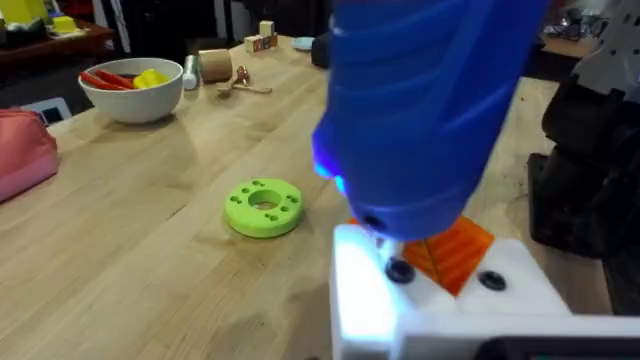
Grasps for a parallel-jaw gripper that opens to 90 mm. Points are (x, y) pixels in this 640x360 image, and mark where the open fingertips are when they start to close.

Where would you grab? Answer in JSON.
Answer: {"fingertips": [[218, 237], [268, 208]]}

